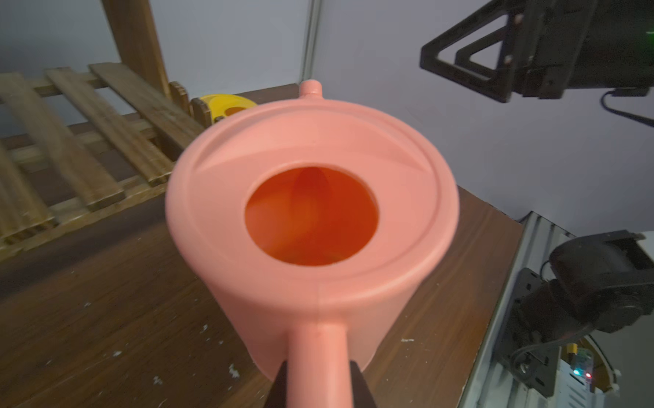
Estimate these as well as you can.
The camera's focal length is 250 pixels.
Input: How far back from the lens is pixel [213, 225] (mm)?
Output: 70
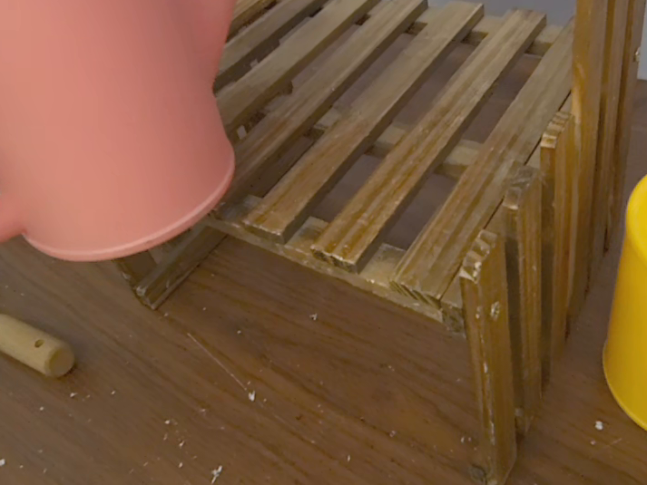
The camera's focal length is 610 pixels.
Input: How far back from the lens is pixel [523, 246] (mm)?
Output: 242
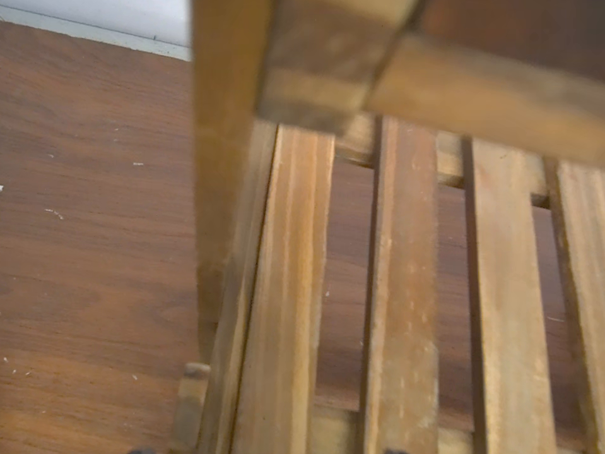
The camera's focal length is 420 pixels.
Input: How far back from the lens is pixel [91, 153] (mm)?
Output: 304
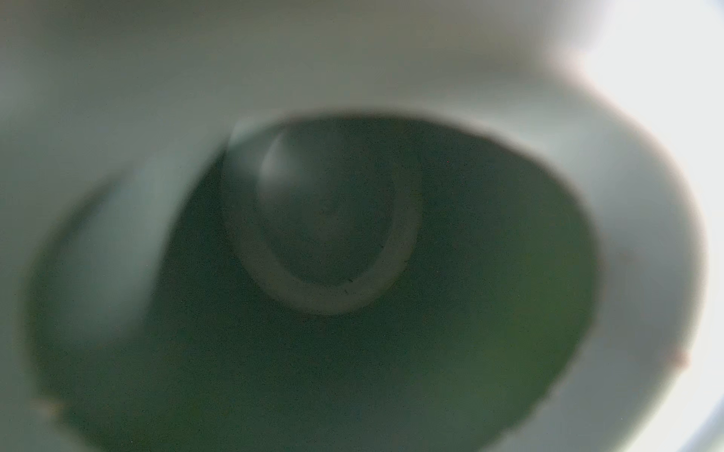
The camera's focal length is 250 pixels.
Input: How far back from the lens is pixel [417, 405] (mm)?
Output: 70
